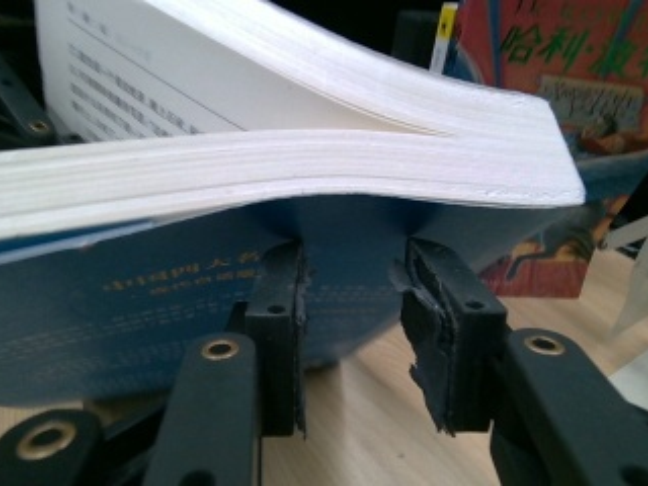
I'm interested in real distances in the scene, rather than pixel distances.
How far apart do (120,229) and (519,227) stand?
0.364ft

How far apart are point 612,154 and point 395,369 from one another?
0.224m

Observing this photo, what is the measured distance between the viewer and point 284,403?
71mm

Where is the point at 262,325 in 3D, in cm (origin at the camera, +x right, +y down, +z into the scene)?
(-1.0, 1.3, 7.0)

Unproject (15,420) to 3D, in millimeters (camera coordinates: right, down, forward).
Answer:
(-179, 103, 250)

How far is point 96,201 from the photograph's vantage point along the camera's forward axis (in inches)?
3.23

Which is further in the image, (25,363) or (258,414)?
(25,363)

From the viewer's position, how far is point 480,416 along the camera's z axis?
0.252 ft

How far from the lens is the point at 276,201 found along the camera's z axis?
3.41 inches

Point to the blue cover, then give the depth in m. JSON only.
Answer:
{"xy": [92, 304], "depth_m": 0.124}

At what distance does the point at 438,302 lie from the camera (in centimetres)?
8.3

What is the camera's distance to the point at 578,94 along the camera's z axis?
11.71 inches

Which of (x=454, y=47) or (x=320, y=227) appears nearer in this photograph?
(x=320, y=227)

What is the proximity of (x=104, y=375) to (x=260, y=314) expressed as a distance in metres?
0.152

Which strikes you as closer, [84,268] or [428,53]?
[84,268]

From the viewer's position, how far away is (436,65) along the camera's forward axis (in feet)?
0.972

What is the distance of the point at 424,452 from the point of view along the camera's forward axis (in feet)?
0.851

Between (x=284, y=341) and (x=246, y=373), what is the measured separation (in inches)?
0.40
